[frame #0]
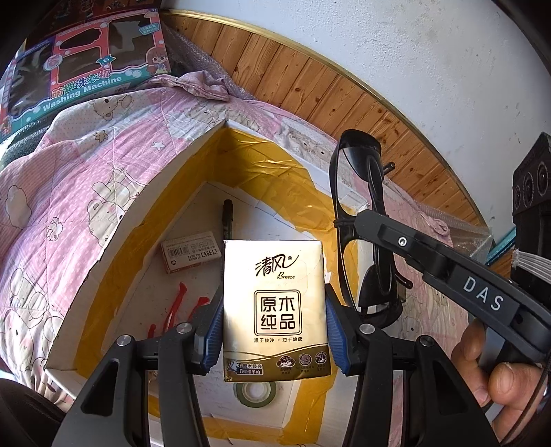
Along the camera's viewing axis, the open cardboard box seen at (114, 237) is 4.4 inches out.
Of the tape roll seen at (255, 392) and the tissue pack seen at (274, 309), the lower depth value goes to the tissue pack.
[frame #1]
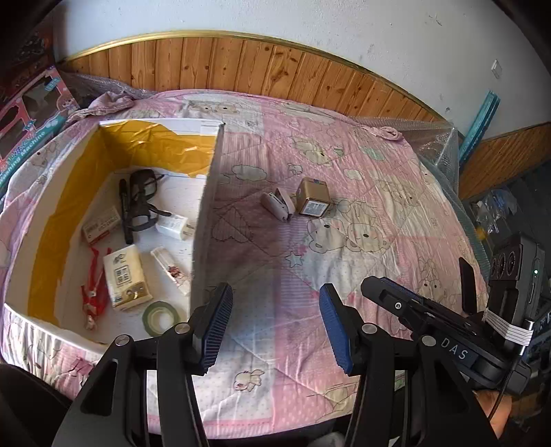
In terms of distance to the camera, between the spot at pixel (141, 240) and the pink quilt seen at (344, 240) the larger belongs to the pink quilt seen at (344, 240).
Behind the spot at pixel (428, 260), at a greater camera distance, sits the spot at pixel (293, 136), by 4.8 inches.
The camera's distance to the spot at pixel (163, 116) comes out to 17.8 inches.
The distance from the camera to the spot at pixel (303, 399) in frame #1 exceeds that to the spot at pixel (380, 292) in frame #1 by 2.1 inches.
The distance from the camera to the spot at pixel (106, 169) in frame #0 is 9.8 inches.
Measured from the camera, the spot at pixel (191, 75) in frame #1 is 19.6 inches away.
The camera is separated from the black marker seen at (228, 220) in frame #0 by 11.4 inches.
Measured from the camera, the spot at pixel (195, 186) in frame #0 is 10.9 inches away.
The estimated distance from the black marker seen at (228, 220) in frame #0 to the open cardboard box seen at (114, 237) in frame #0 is 7.2 inches.
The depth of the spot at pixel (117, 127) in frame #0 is 11.5 inches.
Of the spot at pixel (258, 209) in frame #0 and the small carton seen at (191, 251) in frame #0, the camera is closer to the small carton seen at (191, 251) in frame #0.
